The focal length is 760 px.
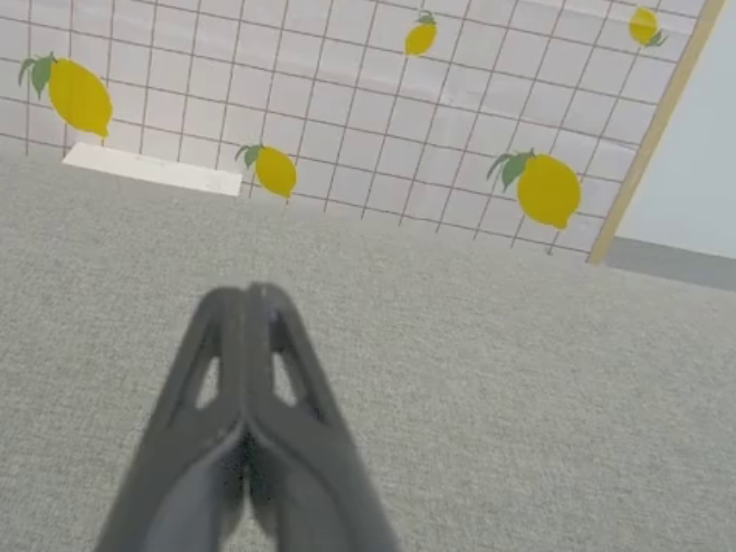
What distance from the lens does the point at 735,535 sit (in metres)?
0.296

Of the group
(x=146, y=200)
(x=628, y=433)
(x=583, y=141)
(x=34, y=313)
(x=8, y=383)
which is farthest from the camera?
(x=583, y=141)

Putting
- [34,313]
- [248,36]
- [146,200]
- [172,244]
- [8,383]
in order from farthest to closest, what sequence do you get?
[248,36] > [146,200] > [172,244] > [34,313] > [8,383]

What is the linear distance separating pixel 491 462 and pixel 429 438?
0.076ft

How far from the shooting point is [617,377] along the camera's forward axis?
0.367 m

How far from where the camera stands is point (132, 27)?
0.855 m

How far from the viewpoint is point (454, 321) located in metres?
0.371

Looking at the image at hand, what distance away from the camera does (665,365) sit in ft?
1.266

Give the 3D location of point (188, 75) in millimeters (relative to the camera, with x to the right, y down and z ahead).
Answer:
(-215, -243, 891)

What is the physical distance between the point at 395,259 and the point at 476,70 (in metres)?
0.555

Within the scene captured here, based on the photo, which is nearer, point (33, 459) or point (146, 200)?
point (33, 459)

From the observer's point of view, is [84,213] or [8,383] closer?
[8,383]

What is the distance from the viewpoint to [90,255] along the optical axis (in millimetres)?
348

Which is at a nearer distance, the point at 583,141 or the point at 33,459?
the point at 33,459

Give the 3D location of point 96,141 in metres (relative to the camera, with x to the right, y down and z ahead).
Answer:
(-0.345, -0.173, 0.929)

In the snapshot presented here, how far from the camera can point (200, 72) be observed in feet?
2.918

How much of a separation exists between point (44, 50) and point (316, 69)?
0.329m

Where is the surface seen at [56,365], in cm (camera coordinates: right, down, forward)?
(-11.7, 3.4, 27.4)

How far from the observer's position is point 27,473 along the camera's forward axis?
0.229 meters

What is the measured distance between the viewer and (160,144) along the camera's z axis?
3.068 ft

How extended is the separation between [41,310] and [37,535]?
0.115 meters

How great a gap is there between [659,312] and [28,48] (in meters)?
0.758

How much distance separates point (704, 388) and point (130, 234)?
0.277 metres
